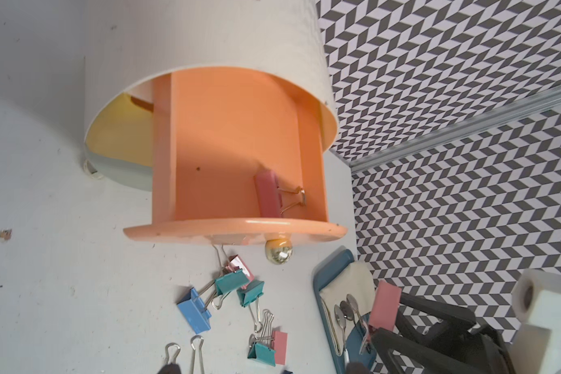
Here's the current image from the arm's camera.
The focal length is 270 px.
Query: Horizontal position check: is the blue clip located at (193,308) right or left of the pink clip located at (279,337) in the image? Format: JSON
Result: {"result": "left"}
Query: In the direction the gripper is pointing, would moving 0.39m take the fingertips beyond the pink clip located at (279,337)? Format: JSON
Result: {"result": true}
